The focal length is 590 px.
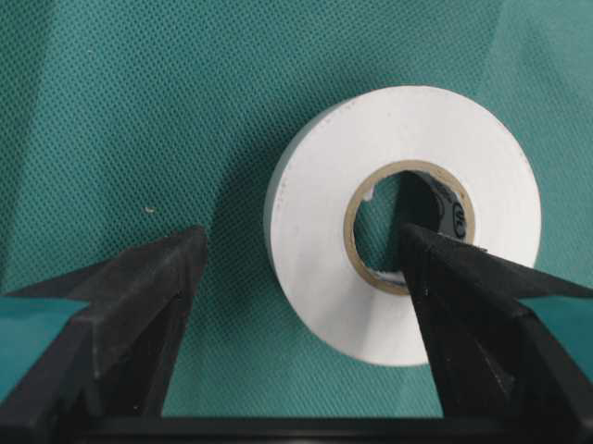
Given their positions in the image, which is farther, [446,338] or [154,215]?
[154,215]

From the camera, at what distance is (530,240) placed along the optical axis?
0.542ft

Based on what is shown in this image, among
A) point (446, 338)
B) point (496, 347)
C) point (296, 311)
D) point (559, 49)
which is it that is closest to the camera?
point (496, 347)

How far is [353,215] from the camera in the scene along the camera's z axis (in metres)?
0.157

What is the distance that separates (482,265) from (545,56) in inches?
3.53

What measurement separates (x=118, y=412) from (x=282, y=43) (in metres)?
0.106

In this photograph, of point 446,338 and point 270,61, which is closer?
point 446,338

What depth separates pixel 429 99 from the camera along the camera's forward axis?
0.514 ft

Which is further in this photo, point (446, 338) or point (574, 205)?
point (574, 205)

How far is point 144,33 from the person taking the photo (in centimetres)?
16.0

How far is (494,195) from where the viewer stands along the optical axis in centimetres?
16.2

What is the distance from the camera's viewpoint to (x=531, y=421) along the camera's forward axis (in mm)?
90

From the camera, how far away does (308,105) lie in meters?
0.170

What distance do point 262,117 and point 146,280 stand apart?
6.7cm

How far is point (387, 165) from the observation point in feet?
0.516

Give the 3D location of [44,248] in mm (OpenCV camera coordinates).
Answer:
(-66, 8, 162)

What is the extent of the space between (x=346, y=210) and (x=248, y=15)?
0.201 ft

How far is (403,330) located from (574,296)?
64 millimetres

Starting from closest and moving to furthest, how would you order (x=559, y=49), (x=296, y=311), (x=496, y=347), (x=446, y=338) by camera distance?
(x=496, y=347)
(x=446, y=338)
(x=296, y=311)
(x=559, y=49)

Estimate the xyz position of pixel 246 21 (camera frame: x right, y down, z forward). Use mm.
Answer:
(-11, -55, 164)

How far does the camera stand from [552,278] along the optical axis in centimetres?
11.5

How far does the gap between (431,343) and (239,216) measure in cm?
6.4

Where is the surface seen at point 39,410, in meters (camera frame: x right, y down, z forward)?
(-0.037, 0.029, 0.087)
